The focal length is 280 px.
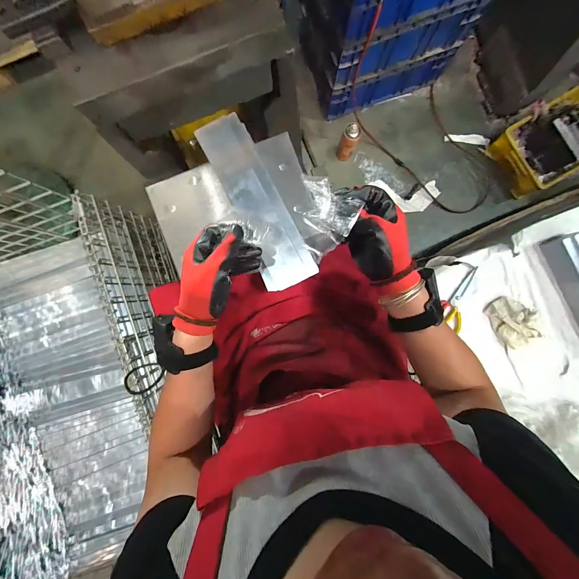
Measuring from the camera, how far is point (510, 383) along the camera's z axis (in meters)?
0.777

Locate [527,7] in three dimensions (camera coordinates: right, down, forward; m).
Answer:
(0.832, -0.986, 0.961)

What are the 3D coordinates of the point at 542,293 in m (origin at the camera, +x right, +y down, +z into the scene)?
(0.718, 0.012, 0.780)

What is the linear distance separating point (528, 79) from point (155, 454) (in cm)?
158.7

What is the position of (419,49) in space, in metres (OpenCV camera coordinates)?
(0.433, -0.803, 0.920)

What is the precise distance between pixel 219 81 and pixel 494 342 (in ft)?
3.035

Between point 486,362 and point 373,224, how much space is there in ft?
2.505

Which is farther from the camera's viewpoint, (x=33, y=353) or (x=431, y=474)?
(x=33, y=353)

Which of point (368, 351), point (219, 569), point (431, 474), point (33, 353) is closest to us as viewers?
point (219, 569)

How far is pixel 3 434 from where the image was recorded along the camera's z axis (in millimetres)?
743

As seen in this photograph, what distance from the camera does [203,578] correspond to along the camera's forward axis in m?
0.186

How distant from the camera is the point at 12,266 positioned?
2.740 feet

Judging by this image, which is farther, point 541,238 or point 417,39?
point 417,39

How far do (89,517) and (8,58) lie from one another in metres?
1.698

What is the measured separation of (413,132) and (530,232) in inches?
26.58

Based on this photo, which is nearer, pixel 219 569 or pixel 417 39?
pixel 219 569

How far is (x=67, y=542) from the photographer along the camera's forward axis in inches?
31.61

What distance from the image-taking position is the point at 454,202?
4.253 ft

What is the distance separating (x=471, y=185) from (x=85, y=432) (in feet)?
5.969

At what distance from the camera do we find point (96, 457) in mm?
968

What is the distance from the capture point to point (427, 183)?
3.723 ft

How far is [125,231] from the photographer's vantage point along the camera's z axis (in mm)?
802

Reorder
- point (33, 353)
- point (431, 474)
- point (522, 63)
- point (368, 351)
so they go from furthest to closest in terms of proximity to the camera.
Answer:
point (522, 63) > point (33, 353) > point (368, 351) > point (431, 474)
